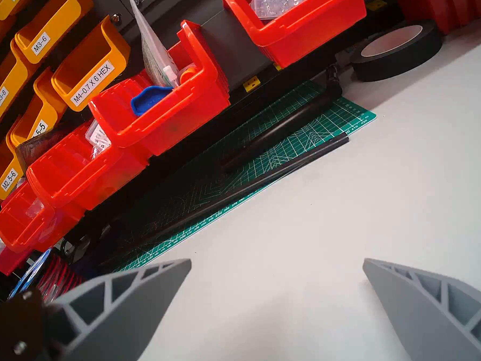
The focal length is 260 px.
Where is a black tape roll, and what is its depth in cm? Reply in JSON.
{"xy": [391, 53], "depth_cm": 26.5}
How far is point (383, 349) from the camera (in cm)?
10.2
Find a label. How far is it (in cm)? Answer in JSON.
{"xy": [105, 68], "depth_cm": 25.8}
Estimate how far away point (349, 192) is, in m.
0.184
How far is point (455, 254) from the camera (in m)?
0.113
